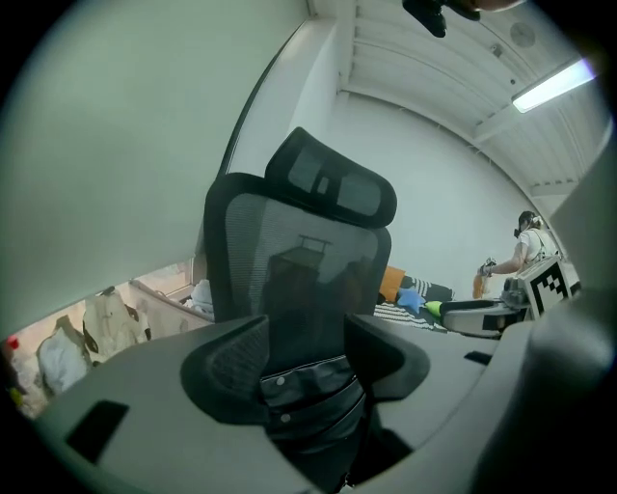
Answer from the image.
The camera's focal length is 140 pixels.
Work out which of pixel 373,271 and pixel 335,171 is closer to the camera.
=> pixel 335,171
Need depth of pixel 190,206 from the camera. In millimeters, please. No need to be exact. Just the number.
=> 552
From this vantage point, how far off is pixel 343,367 in millimeters? No need to be exact. Just the number.
=> 327
If I'm looking through this camera, how far away is pixel 415,149 in millimeters? No need to be exact. Just the number.
=> 1450
